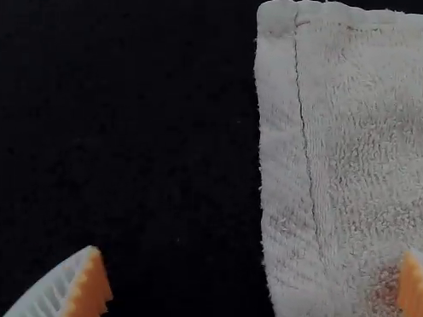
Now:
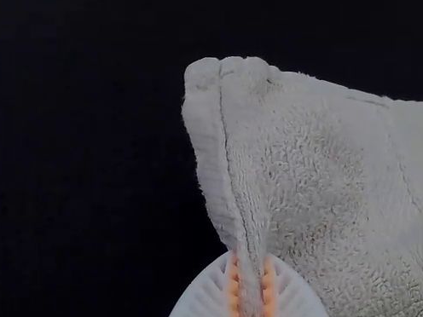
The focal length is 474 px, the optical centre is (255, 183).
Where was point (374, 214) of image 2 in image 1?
out of view
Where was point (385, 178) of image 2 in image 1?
out of view
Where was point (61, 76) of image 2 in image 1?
[113, 4]
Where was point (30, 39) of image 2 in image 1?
out of view
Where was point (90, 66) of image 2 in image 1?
out of view
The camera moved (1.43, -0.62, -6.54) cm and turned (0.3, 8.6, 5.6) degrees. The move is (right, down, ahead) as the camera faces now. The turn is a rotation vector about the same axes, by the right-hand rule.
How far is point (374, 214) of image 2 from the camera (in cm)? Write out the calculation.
In image 1: out of view, so can't triangulate
Estimated depth ≈ 17.8 cm
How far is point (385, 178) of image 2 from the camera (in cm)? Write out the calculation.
In image 1: out of view, so can't triangulate
Estimated depth ≈ 18.6 cm
